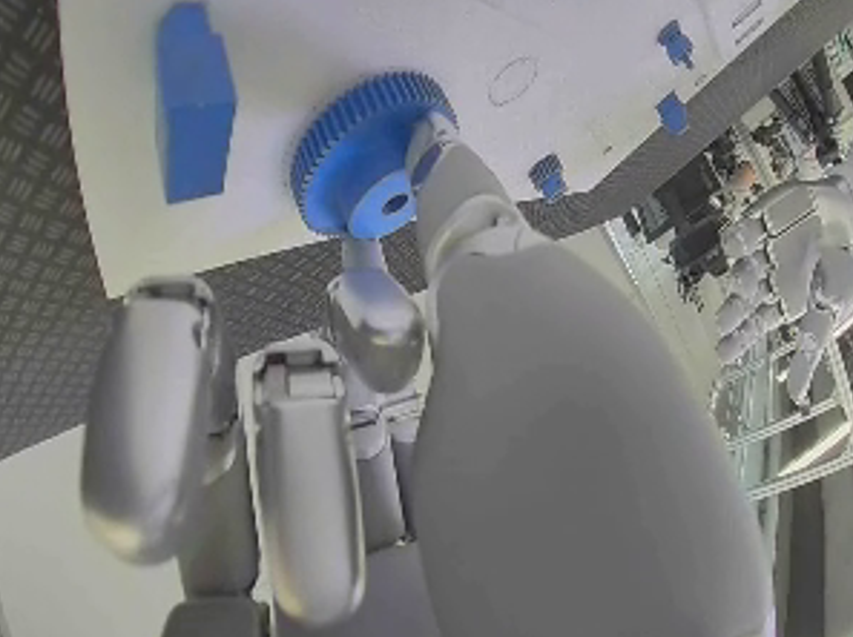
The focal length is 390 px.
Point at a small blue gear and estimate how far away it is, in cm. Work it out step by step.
Position in the image: (348, 176)
Opposite edges: (332, 234), (402, 74)
Size in pixels = sqrt((402 - 332)^2 + (234 - 74)^2) = 175 px
Actual size: about 5.0 cm
Depth = focal length * actual size / size in pixels = 390 * 5.0 / 175 = 11.1 cm
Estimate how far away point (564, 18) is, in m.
0.127
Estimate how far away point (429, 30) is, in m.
0.102
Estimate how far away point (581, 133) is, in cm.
24.1
